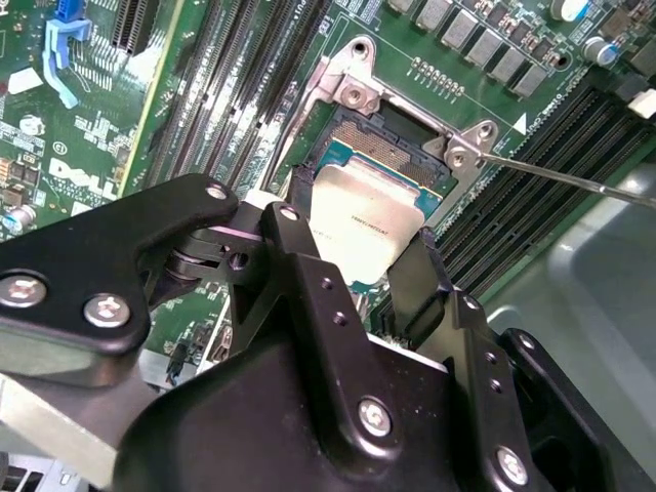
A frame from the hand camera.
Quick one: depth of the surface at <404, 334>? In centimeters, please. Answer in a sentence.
Relative to the camera, the surface at <404, 334> sits at a depth of 13.3 centimeters.
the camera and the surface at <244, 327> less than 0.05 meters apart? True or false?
False
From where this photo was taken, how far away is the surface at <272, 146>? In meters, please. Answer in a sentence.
In camera coordinates, the surface at <272, 146> has a depth of 0.154 meters.
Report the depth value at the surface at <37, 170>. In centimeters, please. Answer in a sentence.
Seen from the camera, the surface at <37, 170> lies at a depth of 16.1 centimeters.
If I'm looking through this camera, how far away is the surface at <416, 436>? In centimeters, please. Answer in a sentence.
From the lens, the surface at <416, 436> is about 7.2 centimeters away.
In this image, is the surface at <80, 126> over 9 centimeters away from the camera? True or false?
True
